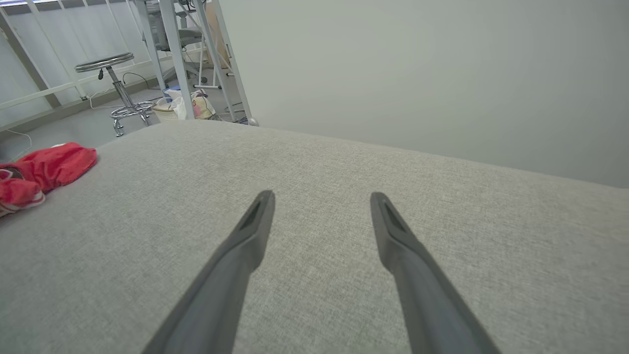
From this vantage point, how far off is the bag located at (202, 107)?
1370 mm
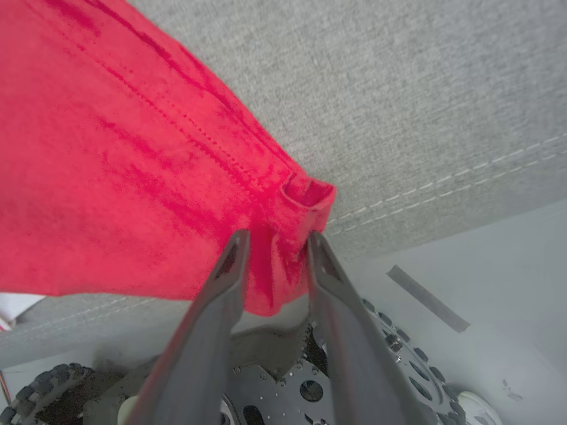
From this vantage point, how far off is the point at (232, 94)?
109 mm
